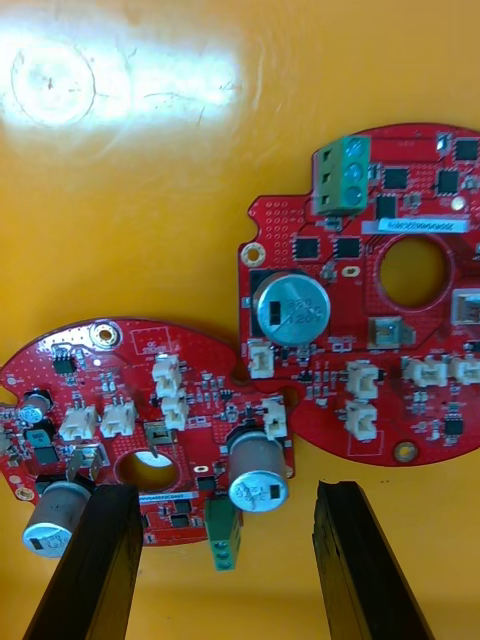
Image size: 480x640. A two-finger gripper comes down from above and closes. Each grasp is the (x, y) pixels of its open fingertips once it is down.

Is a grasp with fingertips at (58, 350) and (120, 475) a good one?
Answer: Yes

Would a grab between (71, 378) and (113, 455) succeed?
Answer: Yes

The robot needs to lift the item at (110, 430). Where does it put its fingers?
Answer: [[85, 376], [115, 453]]

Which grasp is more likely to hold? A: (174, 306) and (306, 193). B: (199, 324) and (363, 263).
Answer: B

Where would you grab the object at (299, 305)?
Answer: [[209, 302], [358, 301]]

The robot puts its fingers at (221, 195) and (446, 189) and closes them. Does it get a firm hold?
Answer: Yes

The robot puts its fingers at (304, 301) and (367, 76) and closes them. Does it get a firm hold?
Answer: No

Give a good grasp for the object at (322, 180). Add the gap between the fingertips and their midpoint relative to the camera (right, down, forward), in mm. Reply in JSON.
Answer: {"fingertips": [[271, 179], [398, 182]], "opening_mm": 31, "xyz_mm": [25, -31, 95]}

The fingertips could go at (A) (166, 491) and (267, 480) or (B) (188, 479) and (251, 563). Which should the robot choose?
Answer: B

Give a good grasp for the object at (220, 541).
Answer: [[177, 529], [272, 519]]

